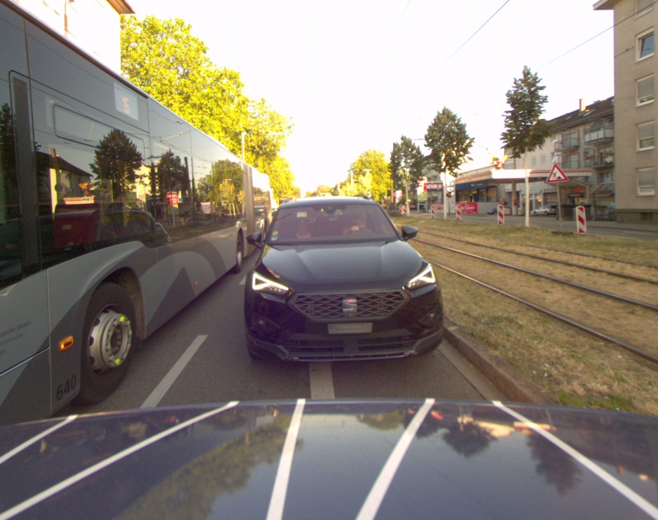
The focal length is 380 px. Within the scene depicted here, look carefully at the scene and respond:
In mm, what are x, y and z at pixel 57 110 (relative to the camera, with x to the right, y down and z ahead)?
(-1874, -1016, 2371)

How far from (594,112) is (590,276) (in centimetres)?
5274

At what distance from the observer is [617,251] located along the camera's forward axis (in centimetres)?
1218

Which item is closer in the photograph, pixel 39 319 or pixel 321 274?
pixel 39 319

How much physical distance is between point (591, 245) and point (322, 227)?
1260cm

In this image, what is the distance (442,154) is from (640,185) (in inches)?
454

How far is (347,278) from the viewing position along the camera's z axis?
11.5 feet

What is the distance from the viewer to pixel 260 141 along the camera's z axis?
46.4 m

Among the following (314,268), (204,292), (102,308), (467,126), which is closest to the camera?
(102,308)

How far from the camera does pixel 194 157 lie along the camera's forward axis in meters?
5.47

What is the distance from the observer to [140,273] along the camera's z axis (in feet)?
11.9

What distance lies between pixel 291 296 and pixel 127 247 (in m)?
2.96

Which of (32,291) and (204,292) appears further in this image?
(204,292)

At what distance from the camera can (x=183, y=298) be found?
4976 millimetres

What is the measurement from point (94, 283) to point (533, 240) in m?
15.8

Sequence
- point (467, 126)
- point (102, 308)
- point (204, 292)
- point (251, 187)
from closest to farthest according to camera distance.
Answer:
point (102, 308) → point (204, 292) → point (251, 187) → point (467, 126)

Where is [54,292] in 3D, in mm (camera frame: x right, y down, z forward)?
(-1811, 209, 2412)

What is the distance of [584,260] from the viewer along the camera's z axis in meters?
10.9

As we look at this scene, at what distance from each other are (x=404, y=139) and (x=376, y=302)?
118 feet

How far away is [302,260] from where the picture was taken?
160 inches

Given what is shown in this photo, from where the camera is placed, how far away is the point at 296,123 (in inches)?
1845

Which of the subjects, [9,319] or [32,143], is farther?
[32,143]

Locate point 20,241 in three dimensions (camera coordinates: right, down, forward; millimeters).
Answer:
(-1767, -105, 2046)
